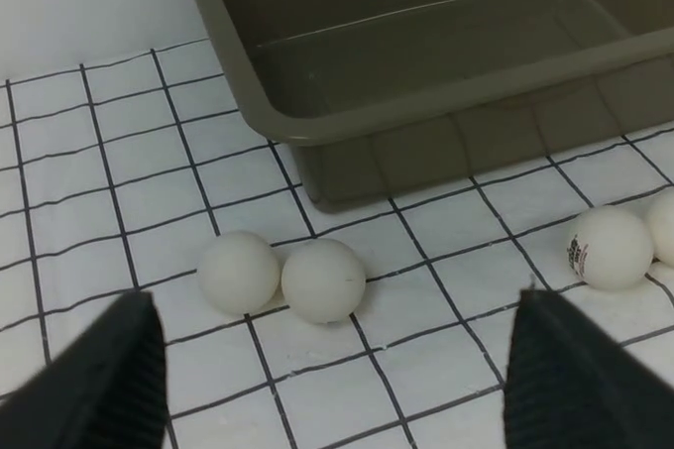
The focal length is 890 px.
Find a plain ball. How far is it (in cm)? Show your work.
Position in the image: (324, 271)
Edges: (293, 311), (353, 252)
Size in pixels = √((353 - 293)² + (311 - 252)²) = 84 px
Actual size ≈ 4.0 cm
Depth = focal length · actual size / size in pixels = 890 · 4.0 / 84 = 42.4 cm
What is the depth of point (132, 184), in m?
0.521
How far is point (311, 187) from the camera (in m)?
0.474
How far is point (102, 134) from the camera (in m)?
0.556
